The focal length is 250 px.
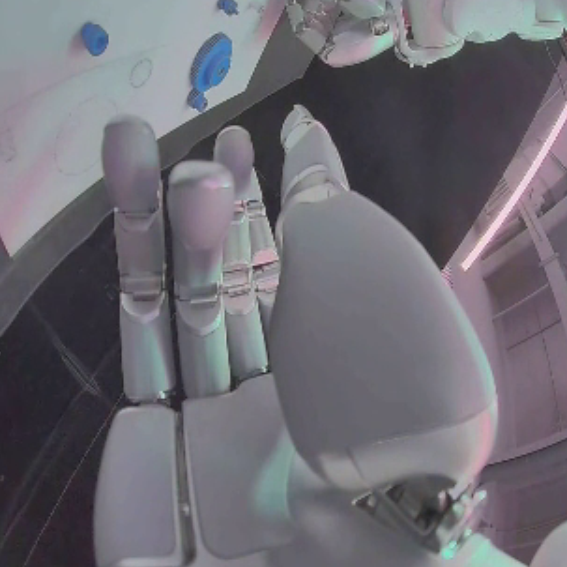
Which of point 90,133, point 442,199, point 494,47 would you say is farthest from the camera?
point 442,199

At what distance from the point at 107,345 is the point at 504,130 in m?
1.658

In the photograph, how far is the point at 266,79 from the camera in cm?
48.1

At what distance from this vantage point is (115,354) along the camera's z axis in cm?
73.1

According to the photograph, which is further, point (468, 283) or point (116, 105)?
point (468, 283)

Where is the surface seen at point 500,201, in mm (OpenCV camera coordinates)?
(2572, -664, 2215)

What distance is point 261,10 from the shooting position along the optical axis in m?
0.250

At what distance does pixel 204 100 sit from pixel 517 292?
9.966ft

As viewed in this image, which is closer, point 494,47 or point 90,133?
point 90,133

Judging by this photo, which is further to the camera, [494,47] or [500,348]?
[500,348]

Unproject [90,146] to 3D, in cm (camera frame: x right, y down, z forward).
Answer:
(-17.8, -8.7, 17.8)

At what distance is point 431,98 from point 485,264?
99.30 inches

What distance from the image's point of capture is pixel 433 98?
735 mm

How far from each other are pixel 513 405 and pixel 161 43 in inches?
119.68

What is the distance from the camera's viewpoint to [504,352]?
197.3cm

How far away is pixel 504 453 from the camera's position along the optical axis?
165.2 centimetres

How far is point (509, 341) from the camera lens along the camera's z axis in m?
1.948

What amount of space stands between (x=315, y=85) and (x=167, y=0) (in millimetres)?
804

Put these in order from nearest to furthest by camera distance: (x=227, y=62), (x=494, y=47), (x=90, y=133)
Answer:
(x=90, y=133) → (x=227, y=62) → (x=494, y=47)

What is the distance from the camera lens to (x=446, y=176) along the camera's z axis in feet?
2.944

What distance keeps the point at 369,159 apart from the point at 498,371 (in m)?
2.269

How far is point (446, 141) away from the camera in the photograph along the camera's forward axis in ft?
2.674

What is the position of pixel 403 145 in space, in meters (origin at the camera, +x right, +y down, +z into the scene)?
(0.476, -0.430, 0.859)
